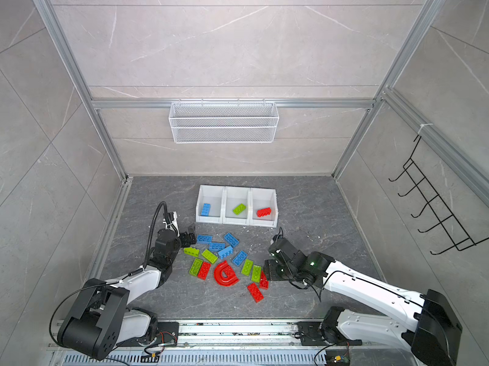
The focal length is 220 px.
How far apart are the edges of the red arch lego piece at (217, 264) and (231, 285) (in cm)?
9.9
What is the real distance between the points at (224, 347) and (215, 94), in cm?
93.9
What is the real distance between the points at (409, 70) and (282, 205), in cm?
70.2
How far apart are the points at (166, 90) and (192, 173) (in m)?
0.477
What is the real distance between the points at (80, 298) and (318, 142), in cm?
111.9
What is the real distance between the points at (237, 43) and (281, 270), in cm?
77.8
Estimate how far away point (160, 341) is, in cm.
73.1
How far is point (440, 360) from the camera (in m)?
0.410
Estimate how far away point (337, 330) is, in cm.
63.2
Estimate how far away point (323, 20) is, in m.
0.733
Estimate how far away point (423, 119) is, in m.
0.732
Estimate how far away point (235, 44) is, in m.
0.779
